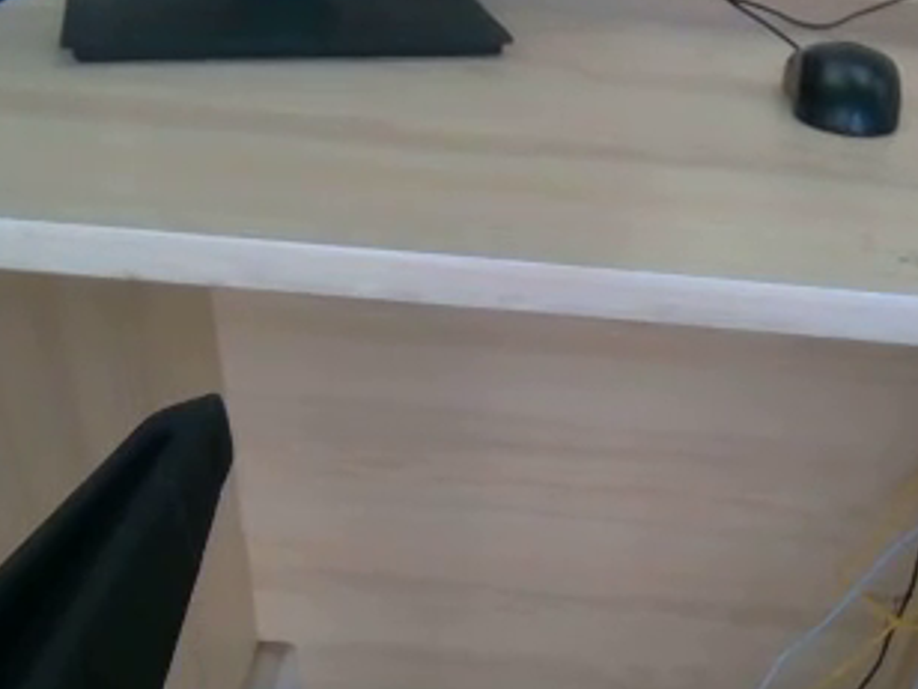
Estimate the mouse's real width, not how big it looks in the image. In centimetres, please. Leave out the unit. -> 5.2
